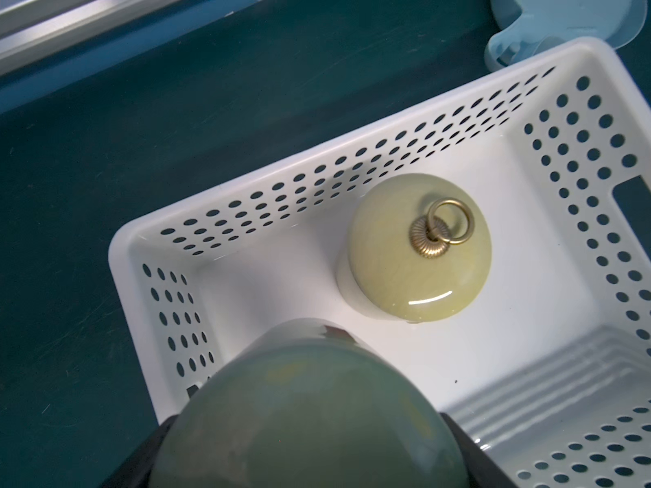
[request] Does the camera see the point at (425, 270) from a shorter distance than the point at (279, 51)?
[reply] Yep
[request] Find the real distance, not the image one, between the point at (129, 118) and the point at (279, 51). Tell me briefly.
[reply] ~153 mm
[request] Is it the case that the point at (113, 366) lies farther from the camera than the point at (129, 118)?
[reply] Nope
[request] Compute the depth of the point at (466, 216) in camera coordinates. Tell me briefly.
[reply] I'd estimate 145 mm.
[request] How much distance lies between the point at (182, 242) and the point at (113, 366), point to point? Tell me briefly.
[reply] It's about 121 mm.
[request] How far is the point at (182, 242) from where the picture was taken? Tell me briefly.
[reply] About 178 mm.
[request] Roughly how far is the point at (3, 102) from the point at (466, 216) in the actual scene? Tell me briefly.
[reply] Roughly 383 mm in a straight line.
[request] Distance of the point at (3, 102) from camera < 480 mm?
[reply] Yep
